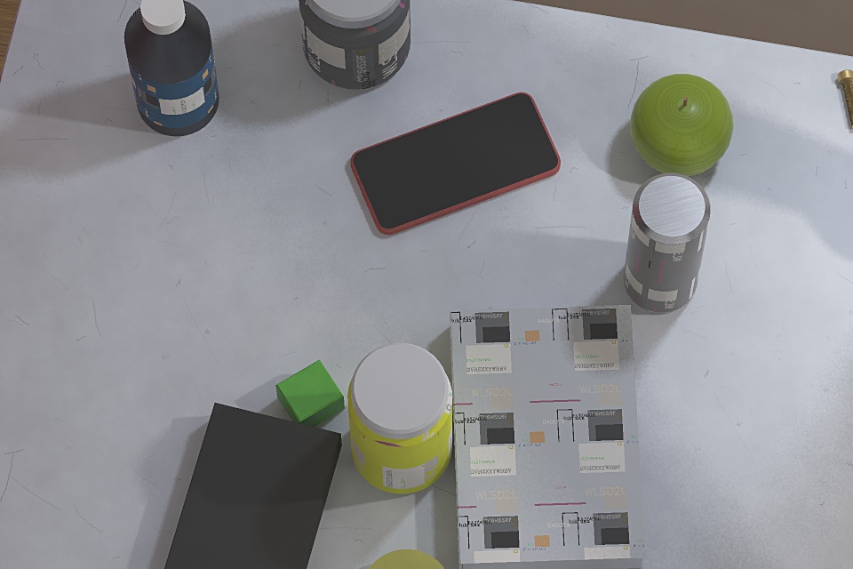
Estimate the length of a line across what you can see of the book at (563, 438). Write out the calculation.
True size ≈ 12.8 cm
Edges: (454, 443), (638, 436)
Size in the image = √((638 − 454)² + (443 − 436)²) = 184 px
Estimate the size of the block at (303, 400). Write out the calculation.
True size ≈ 3.9 cm
Edges: (286, 411), (334, 382)
Size in the image = √((334 − 286)² + (411 − 382)²) = 56 px
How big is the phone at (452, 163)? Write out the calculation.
True size ≈ 14.3 cm
Edges: (363, 196), (547, 129)
Size in the image = √((547 − 363)² + (196 − 129)²) = 196 px
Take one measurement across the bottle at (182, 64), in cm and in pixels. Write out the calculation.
True size ≈ 6.0 cm
Edges: (129, 72), (213, 60)
Size in the image = √((213 − 129)² + (72 − 60)²) = 85 px
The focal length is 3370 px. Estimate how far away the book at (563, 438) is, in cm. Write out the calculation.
Depth = focal length × true size / size in the image = 3370 × 12.8 / 184 = 234.4 cm
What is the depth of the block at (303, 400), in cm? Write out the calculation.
Depth = focal length × true size / size in the image = 3370 × 3.9 / 56 = 234.7 cm
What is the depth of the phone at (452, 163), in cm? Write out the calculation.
Depth = focal length × true size / size in the image = 3370 × 14.3 / 196 = 245.9 cm
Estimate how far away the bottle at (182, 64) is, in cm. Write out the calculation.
Depth = focal length × true size / size in the image = 3370 × 6.0 / 85 = 237.9 cm
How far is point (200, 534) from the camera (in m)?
2.31
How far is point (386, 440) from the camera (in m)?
2.25
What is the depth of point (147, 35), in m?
2.34
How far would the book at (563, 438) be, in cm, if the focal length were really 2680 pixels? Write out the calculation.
Depth = focal length × true size / size in the image = 2680 × 12.8 / 184 = 186.4 cm
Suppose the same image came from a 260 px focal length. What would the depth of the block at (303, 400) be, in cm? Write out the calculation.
Depth = focal length × true size / size in the image = 260 × 3.9 / 56 = 18.1 cm
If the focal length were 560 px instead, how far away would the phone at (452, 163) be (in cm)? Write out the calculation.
Depth = focal length × true size / size in the image = 560 × 14.3 / 196 = 40.9 cm
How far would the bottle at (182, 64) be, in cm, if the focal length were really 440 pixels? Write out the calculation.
Depth = focal length × true size / size in the image = 440 × 6.0 / 85 = 31.1 cm
